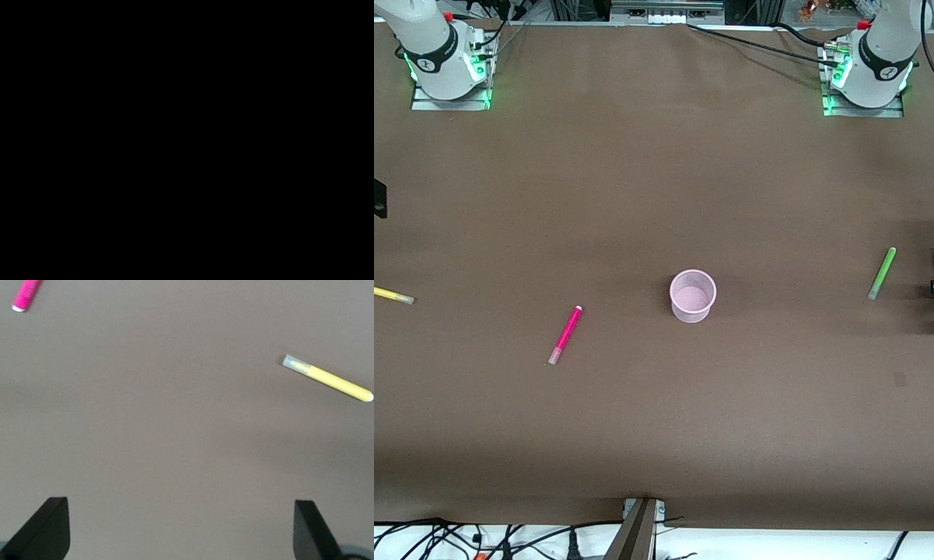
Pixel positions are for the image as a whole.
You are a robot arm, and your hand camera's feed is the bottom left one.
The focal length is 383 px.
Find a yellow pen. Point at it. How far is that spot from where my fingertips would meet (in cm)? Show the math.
Where the fingertips would meet: at (185, 508), depth ≈ 16.4 cm
Yellow pen: at (327, 379), depth ≈ 51.9 cm
Forward = object depth - fingertip depth = 51.9 - 16.4 = 35.5 cm
Right of the fingertips ≈ 17.0 cm
Down from the fingertips ≈ -4.6 cm
Distance = sqrt(forward^2 + right^2 + down^2) = sqrt(35.5^2 + 17.0^2 + (-4.6)^2) = 39.6 cm
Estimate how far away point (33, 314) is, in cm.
51.5
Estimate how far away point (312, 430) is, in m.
0.542
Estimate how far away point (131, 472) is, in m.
0.561
